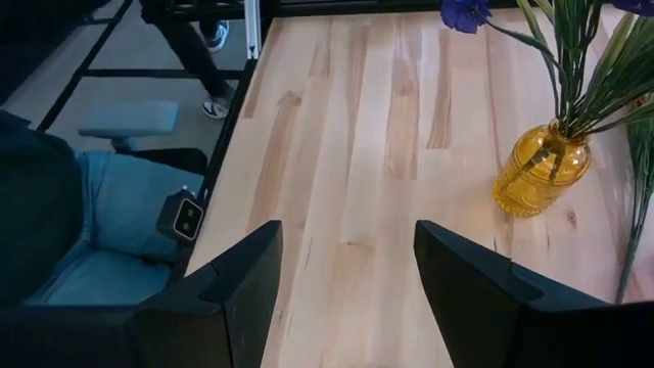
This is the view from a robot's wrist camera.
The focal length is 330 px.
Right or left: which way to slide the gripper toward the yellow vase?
right

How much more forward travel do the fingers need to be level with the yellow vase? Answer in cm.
20 cm

